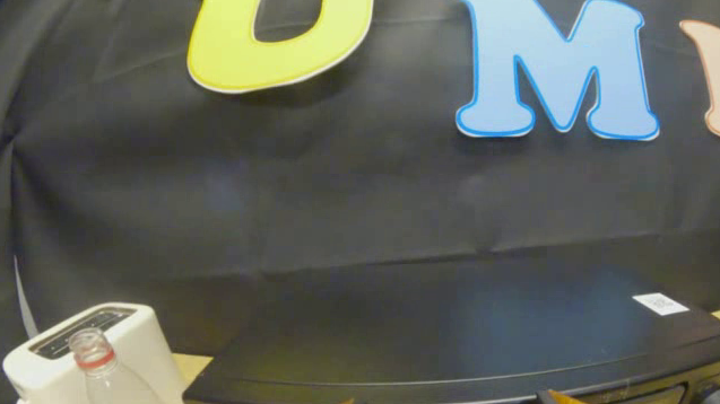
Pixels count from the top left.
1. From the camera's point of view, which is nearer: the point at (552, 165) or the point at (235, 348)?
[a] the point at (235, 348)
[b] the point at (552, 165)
a
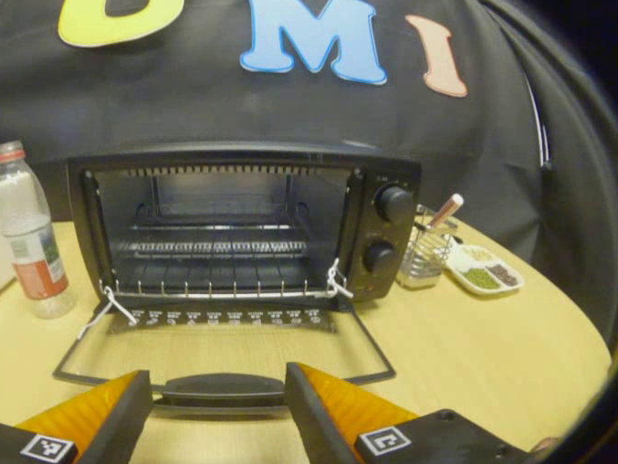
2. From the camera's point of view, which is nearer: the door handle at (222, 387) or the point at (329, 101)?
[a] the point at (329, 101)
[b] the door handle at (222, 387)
b
